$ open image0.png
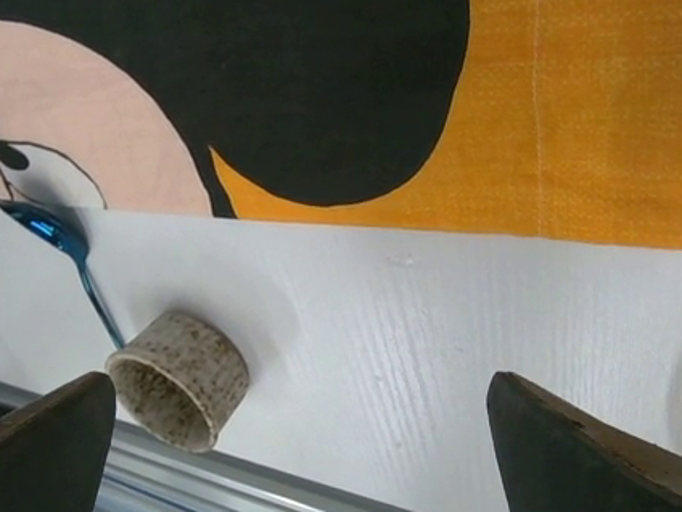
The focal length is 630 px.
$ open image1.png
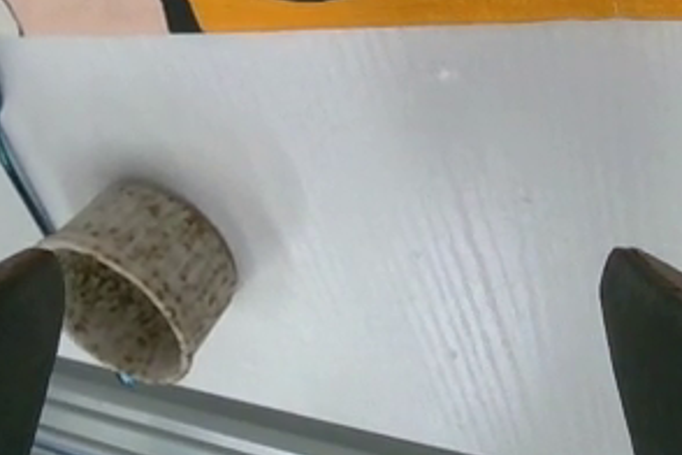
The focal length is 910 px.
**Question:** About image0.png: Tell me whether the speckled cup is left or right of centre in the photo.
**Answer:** left

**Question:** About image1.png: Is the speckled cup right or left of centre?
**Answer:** left

